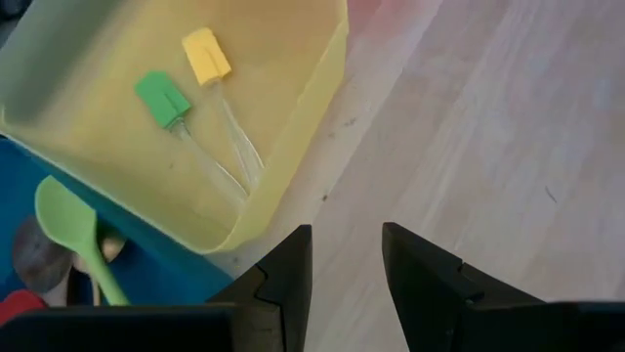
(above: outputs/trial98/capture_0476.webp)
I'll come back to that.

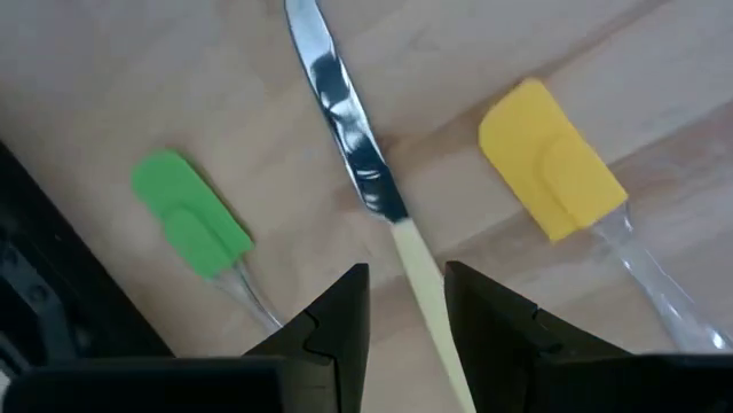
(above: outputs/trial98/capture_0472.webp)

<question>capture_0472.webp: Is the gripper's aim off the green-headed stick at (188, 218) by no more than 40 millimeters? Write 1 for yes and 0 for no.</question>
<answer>0</answer>
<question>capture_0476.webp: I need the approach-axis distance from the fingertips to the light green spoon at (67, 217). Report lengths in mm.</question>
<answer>The light green spoon at (67, 217): 120 millimeters.</answer>
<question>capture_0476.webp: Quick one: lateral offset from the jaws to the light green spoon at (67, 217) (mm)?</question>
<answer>Around 202 millimeters left.</answer>
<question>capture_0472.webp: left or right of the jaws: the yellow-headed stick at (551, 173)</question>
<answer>Right, I think.</answer>
